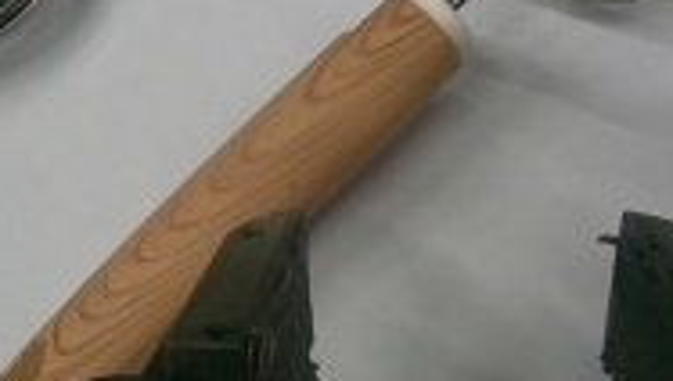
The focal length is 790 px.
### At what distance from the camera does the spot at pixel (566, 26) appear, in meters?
0.164m

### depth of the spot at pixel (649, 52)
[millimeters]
155mm

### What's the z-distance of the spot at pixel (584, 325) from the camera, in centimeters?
13.4cm

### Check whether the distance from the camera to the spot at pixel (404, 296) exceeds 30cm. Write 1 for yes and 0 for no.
0

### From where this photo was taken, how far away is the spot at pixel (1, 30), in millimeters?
197mm

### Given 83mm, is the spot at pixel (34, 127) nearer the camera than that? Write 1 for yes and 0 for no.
0

